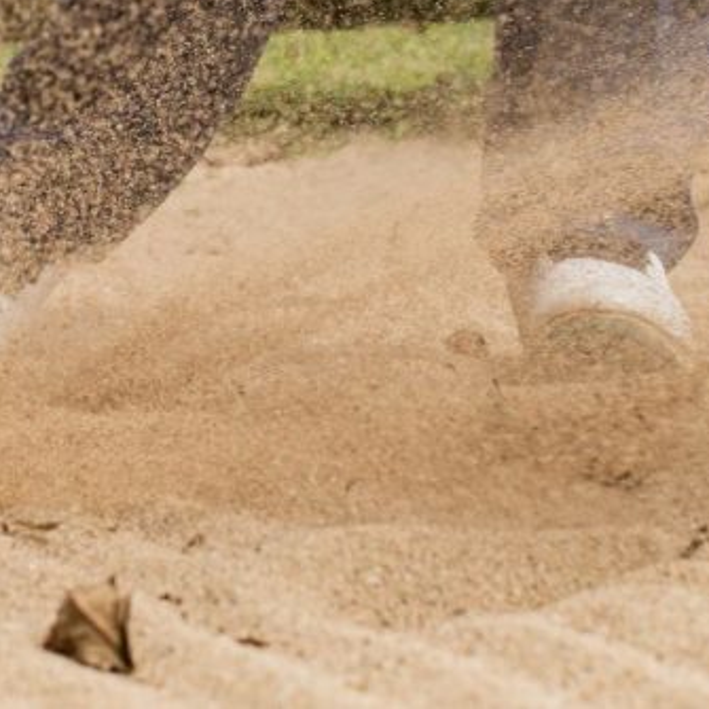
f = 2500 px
If I'm looking through this camera, how far away is the shoe sole at (x=608, y=346)? Answer in meters. 1.75
